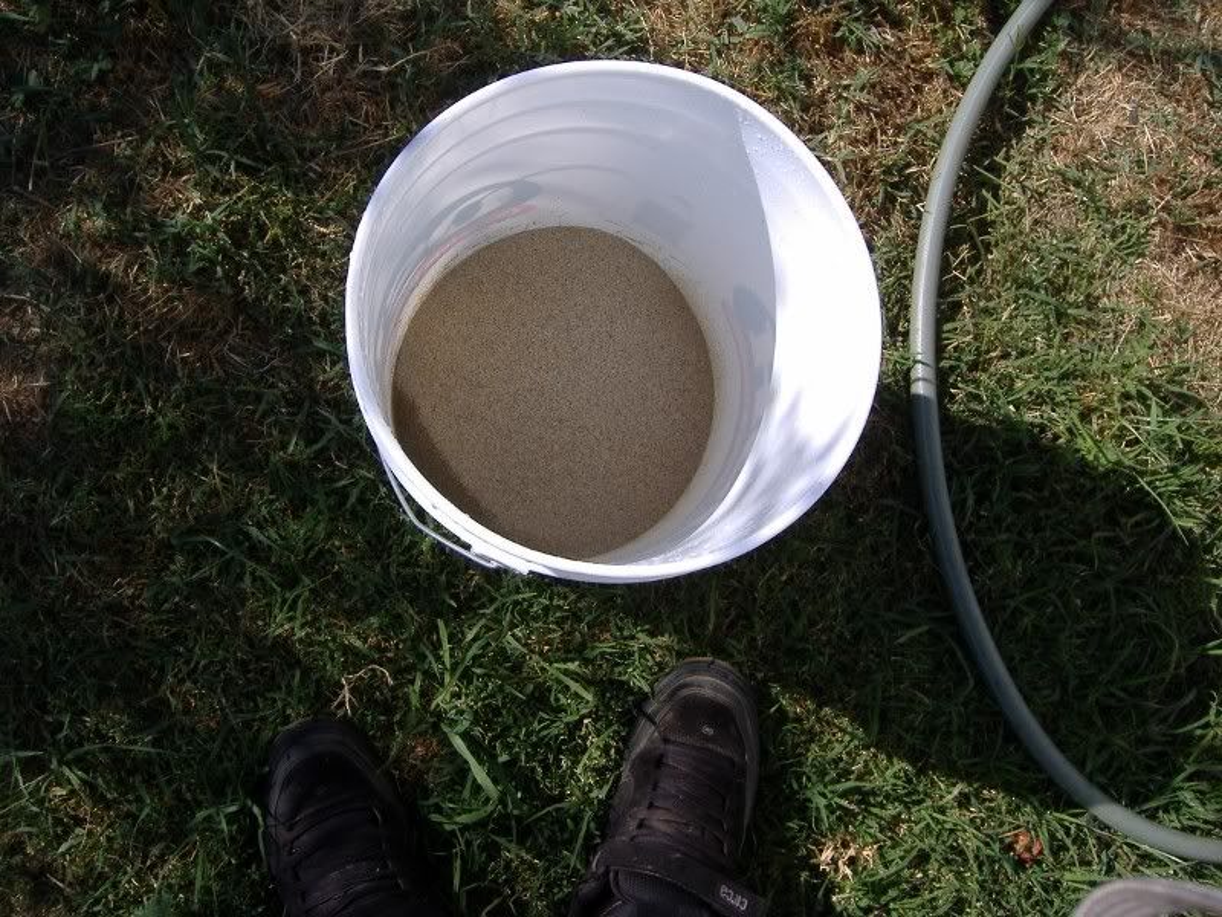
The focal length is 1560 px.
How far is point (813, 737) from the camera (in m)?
1.100
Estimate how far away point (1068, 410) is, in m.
1.124
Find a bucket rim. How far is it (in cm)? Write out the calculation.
Pixel: (481, 532)
Edge pixels: (436, 537), (770, 115)
Size in pixels = sqrt((770 - 436)^2 + (537 - 115)^2) = 538 px
Physical size: about 28.4 cm
Distance from the camera = focal length * physical size / size in pixels = 1560 * 28.4 / 538 = 82.3 cm
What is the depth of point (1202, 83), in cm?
116.0
